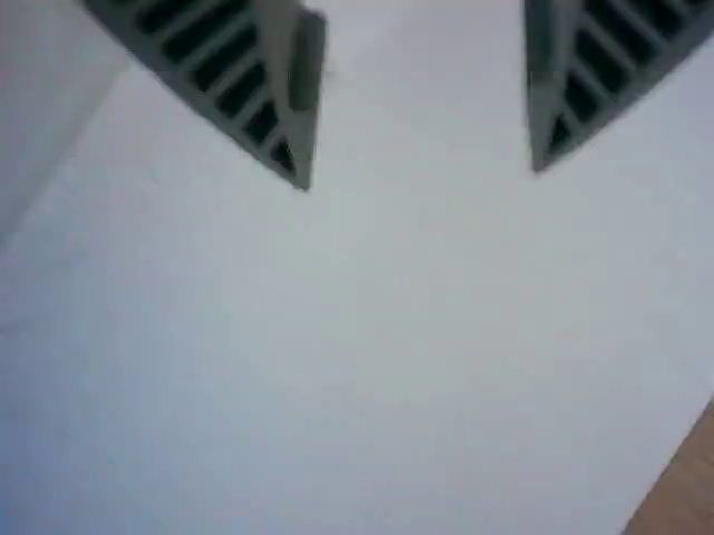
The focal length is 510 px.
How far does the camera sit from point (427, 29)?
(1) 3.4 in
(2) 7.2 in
2
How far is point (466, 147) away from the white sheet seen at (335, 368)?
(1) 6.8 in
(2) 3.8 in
2
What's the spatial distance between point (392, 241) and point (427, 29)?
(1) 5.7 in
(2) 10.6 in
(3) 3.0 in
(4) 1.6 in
3
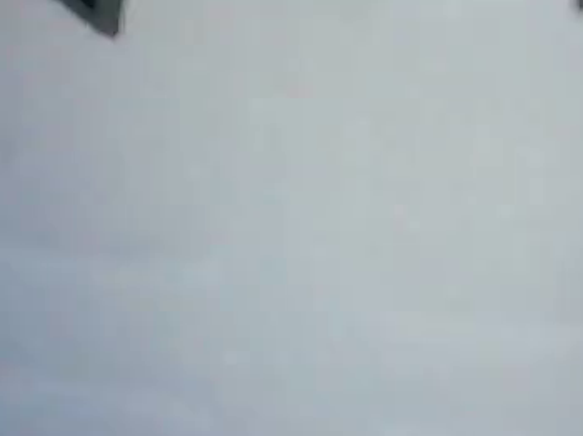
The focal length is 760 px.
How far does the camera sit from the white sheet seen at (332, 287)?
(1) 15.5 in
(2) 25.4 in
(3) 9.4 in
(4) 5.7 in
3
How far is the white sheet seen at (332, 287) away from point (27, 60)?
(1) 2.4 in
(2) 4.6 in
2
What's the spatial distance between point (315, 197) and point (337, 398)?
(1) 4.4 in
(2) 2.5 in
2
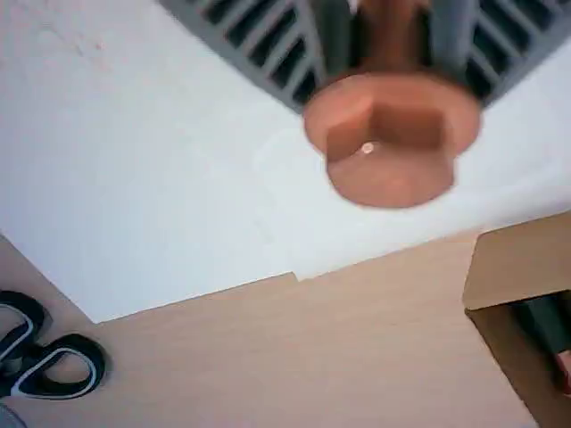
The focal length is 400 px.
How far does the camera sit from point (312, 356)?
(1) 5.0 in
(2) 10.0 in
2
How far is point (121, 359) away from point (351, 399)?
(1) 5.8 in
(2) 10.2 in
1
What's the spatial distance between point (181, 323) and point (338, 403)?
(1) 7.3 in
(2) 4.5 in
2
